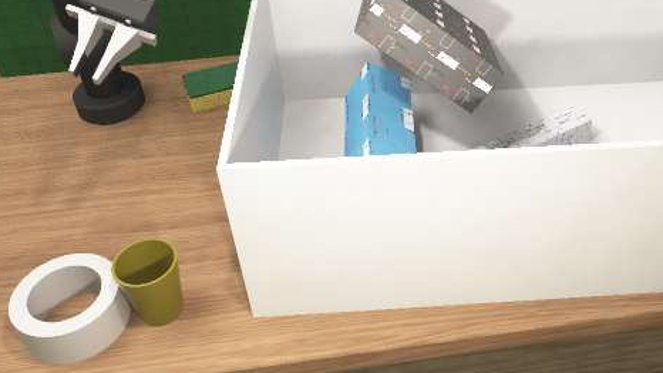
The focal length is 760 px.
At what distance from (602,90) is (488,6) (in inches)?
9.03

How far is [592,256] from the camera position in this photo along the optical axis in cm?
79.1

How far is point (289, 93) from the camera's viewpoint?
1138mm

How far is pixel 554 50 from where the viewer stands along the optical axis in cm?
107.1

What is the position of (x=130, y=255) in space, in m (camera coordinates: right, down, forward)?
(-0.215, 0.073, 0.855)

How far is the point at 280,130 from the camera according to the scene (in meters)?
1.092

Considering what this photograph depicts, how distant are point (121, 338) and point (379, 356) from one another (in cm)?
27.9

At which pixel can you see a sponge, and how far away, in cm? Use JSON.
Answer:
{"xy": [211, 86], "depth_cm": 114.2}

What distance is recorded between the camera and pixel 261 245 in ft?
2.575

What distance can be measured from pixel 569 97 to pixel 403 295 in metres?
0.452

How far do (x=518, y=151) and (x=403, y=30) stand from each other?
0.677 ft

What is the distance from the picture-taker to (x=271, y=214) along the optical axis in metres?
0.754

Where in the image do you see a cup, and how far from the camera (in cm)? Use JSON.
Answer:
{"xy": [144, 268], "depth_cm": 87.4}

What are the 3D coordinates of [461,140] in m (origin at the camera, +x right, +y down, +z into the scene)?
(0.181, -0.064, 1.046)

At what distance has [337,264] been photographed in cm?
80.3

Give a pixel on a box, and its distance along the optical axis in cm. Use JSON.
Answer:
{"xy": [428, 37], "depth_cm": 81.5}

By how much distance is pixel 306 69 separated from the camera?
110.7cm
